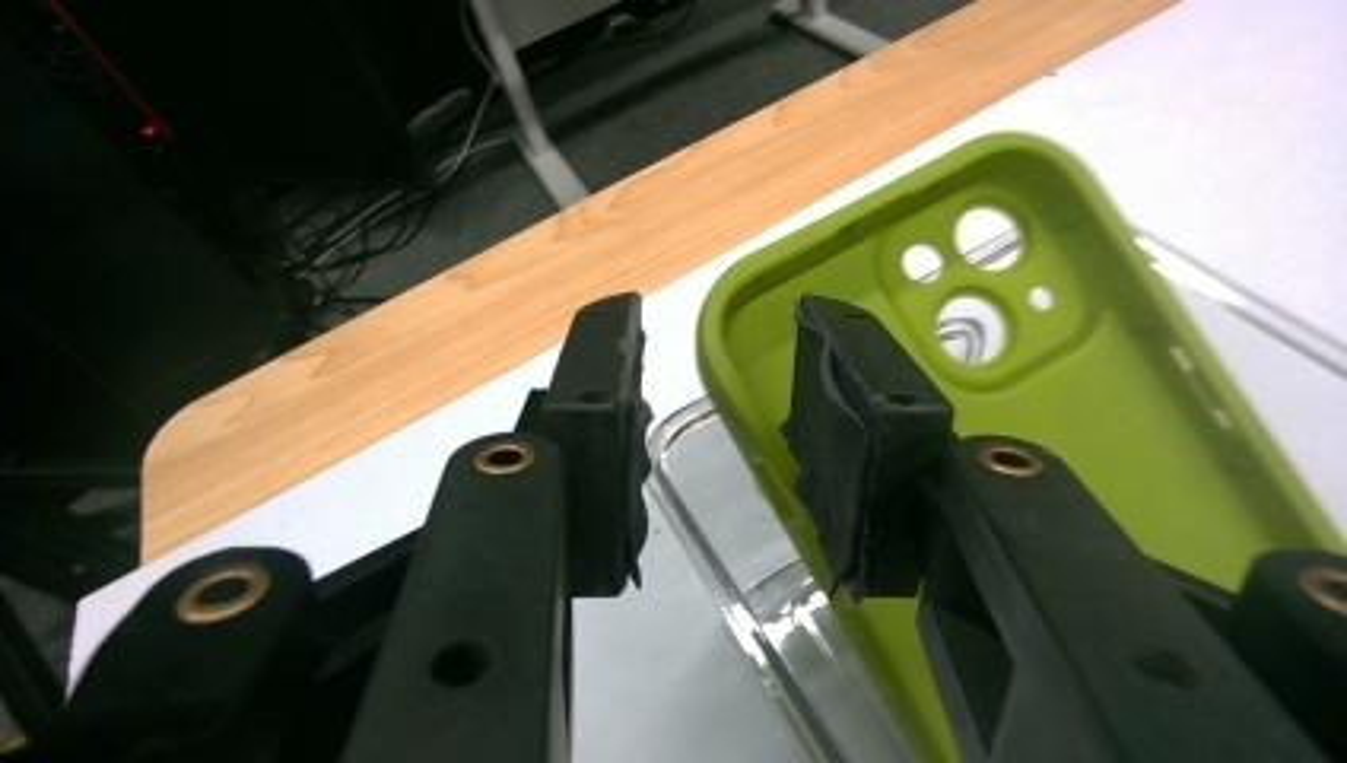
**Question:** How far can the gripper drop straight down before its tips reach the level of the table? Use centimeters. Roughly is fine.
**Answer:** 8 centimeters

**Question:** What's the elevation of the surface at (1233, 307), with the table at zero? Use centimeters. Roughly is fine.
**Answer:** 0 centimeters

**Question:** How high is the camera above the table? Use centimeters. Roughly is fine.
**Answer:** 16 centimeters

